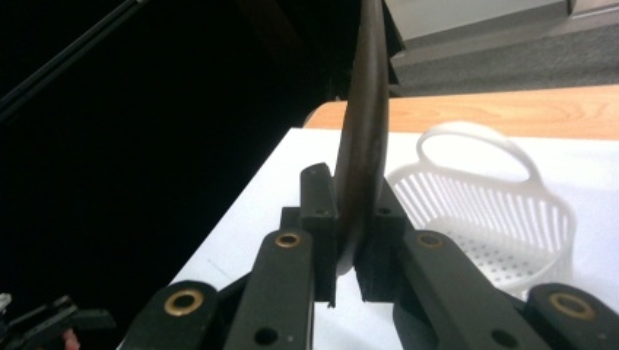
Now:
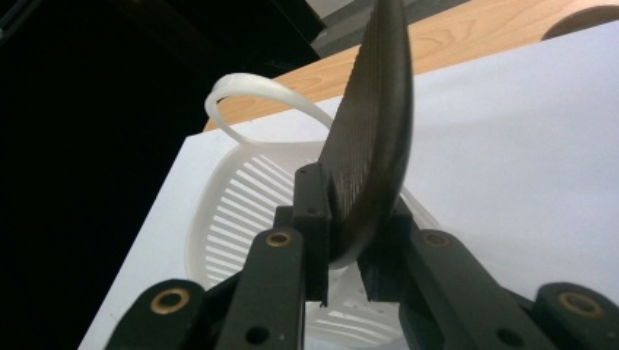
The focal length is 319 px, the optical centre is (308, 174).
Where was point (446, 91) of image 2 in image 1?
[575, 159]
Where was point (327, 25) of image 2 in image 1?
[407, 48]
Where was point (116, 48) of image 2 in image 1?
[221, 29]
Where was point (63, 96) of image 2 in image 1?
[170, 62]
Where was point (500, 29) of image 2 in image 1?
out of view
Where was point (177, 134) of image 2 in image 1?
[250, 117]
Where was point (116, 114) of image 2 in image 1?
[206, 87]
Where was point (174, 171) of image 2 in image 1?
[277, 155]
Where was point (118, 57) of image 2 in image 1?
[221, 37]
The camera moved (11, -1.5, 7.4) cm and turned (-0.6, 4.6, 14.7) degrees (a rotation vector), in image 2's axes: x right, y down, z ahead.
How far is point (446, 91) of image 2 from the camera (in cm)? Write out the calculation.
Same point in image 1: (575, 159)
Lens distortion: small
With the camera's turn undone = (575, 159) rotated by (0.6, -4.6, -14.7) degrees = (523, 96)
Shift in x = 523 - 446 = 77 px
Pixels from centre = 523 - 308 = 215 px
Depth = (focal length * move right - pixels from centre * move ahead) / shift = (319 * 11 - 215 * 7.4) / 77 = (3509 - 1591) / 77 = 1918 / 77 = 24.9 cm
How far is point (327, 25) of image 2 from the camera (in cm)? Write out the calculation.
Same point in image 1: (407, 48)
Lens distortion: small
With the camera's turn undone = (407, 48) rotated by (0.6, -4.6, -14.7) degrees = (345, 29)
Shift in x = 345 - 327 = 18 px
Pixels from centre = 345 - 308 = 37 px
Depth = (focal length * move right - pixels from centre * move ahead) / shift = (319 * 11 - 37 * 7.4) / 18 = (3509 - 273.8) / 18 = 3235.2 / 18 = 179.7 cm
